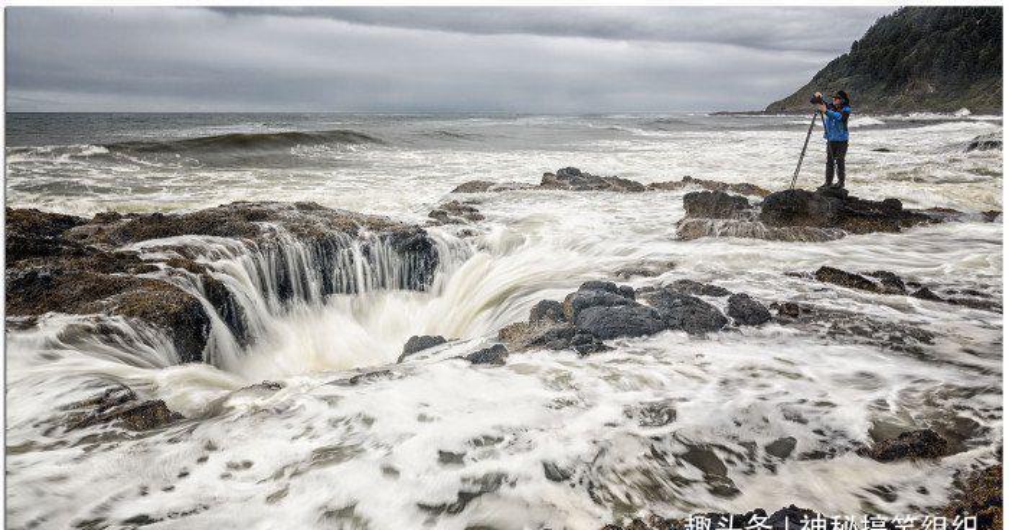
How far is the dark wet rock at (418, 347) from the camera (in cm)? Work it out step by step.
Endpoints: (397, 360), (446, 339)
Physical size ≈ 39.8 cm
Apparent size = √((446 - 397)² + (360 - 339)²) = 53 px
Focal length ≈ 580 px
Distance = focal length · physical size / apparent size = 580 · 39.8 / 53 = 435.5 cm
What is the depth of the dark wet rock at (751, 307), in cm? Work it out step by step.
Endpoints: (726, 313), (771, 313)
Physical size ≈ 31.9 cm
Apparent size = 771 - 726 = 45 px
Distance = focal length · physical size / apparent size = 580 · 31.9 / 45 = 411.2 cm
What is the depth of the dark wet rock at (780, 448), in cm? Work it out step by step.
Endpoints: (767, 454), (796, 439)
Physical size ≈ 14.8 cm
Apparent size = √((796 - 767)² + (454 - 439)²) = 33 px
Distance = focal length · physical size / apparent size = 580 · 14.8 / 33 = 260.1 cm
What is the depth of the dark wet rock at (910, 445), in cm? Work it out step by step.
Endpoints: (862, 451), (948, 443)
Physical size ≈ 37.7 cm
Apparent size = √((948 - 862)² + (451 - 443)²) = 86 px
Distance = focal length · physical size / apparent size = 580 · 37.7 / 86 = 254.3 cm
